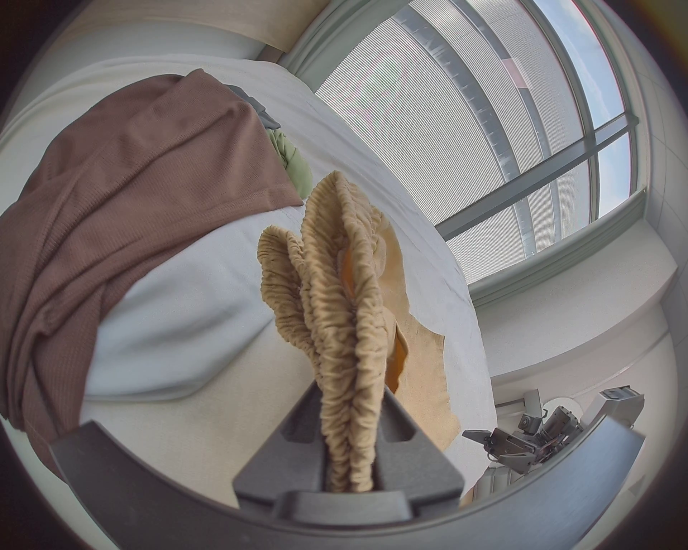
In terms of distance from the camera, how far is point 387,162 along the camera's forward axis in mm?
1117

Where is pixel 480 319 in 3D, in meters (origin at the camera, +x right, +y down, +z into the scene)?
(1.483, 0.483, 1.693)

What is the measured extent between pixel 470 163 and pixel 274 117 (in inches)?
52.01

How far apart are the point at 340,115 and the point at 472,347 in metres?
1.449

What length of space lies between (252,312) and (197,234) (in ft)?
0.258

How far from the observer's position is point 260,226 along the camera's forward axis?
166mm

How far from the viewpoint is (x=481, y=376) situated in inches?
25.84

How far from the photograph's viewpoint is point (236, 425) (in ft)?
0.356

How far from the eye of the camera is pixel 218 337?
0.122m

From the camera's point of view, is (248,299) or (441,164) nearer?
(248,299)

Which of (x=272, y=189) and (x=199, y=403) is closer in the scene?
(x=199, y=403)

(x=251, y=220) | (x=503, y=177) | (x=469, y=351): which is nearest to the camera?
(x=251, y=220)

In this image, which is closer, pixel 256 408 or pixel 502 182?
pixel 256 408

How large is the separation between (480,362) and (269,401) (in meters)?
1.014

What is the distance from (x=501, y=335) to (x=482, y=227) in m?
1.126

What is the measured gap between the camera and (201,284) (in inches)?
4.37

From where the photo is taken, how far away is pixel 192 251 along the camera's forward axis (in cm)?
10.7

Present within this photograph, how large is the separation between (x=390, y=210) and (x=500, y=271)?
5.404 ft

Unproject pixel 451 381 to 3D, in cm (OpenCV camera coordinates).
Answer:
(28.4, 28.0, 40.3)

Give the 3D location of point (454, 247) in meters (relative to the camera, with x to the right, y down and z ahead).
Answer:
(0.951, -0.236, 1.443)

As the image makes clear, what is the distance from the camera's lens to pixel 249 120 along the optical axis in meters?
0.165

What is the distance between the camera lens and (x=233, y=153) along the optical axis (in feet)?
0.490

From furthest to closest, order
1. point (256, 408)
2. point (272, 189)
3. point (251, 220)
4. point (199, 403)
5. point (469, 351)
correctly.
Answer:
1. point (469, 351)
2. point (272, 189)
3. point (251, 220)
4. point (256, 408)
5. point (199, 403)
